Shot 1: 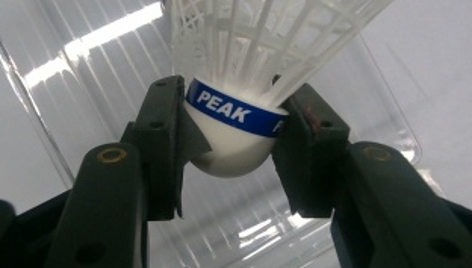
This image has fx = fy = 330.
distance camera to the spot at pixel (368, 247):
74 millimeters
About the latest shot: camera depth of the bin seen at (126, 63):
175 millimeters
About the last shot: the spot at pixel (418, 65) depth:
200 millimeters
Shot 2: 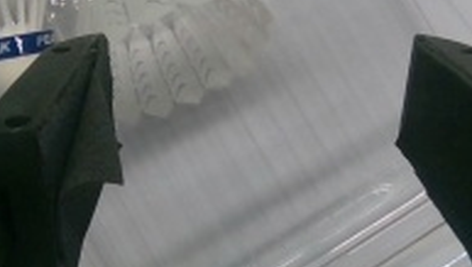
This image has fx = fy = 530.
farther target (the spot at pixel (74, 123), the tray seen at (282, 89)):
the tray seen at (282, 89)
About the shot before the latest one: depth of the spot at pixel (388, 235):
60 millimeters
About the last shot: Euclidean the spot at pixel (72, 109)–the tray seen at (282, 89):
118 millimeters
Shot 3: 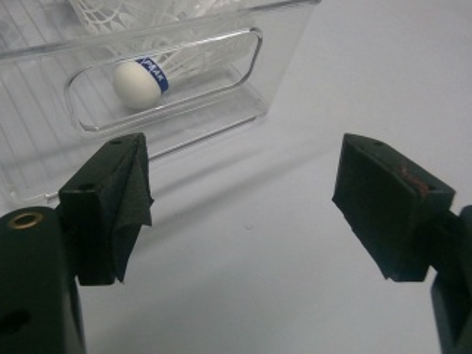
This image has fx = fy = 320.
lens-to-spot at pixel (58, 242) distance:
65 millimeters
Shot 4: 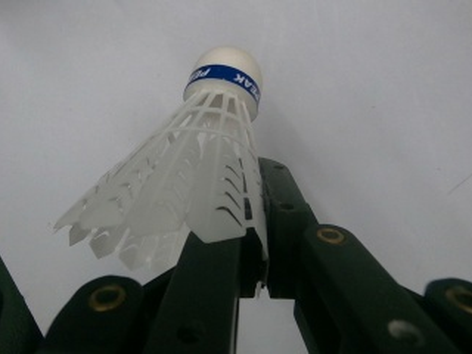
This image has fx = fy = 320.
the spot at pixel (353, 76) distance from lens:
189 millimeters
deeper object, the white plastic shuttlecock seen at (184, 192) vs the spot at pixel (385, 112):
the spot at pixel (385, 112)
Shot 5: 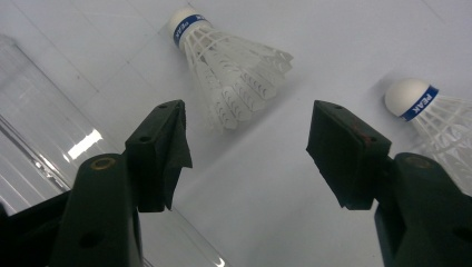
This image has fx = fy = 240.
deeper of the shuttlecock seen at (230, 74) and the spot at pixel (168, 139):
the shuttlecock seen at (230, 74)
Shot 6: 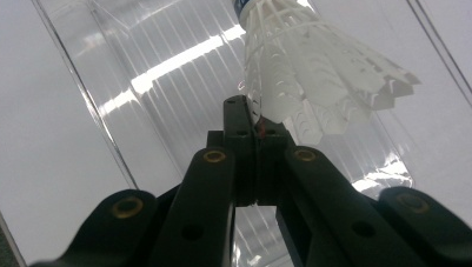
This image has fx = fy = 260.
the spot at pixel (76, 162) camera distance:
194 millimeters
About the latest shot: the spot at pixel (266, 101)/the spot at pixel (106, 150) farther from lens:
the spot at pixel (106, 150)
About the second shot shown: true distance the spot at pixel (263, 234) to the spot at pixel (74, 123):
117 millimeters
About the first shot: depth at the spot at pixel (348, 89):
194 millimeters
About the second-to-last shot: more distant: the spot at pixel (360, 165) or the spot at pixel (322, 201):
the spot at pixel (322, 201)
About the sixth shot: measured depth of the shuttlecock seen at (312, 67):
92 millimeters
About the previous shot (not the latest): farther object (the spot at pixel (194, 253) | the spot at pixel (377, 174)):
the spot at pixel (194, 253)
